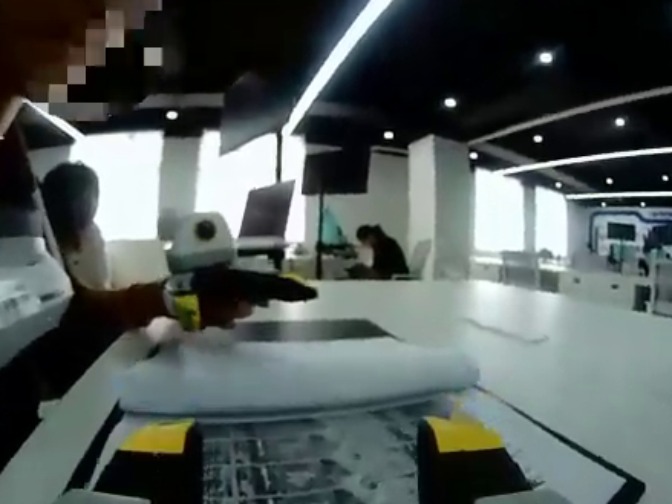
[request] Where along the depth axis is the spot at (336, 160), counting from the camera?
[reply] 2.29 m
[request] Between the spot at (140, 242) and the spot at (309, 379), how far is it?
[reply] 4.86 m
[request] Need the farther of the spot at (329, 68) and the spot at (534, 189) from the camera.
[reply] the spot at (534, 189)
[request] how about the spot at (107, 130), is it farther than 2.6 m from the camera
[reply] yes
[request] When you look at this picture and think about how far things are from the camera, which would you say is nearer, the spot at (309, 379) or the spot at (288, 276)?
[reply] the spot at (309, 379)
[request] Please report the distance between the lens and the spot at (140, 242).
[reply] 4.16 m
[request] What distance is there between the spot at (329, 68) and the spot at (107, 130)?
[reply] 3.69 m
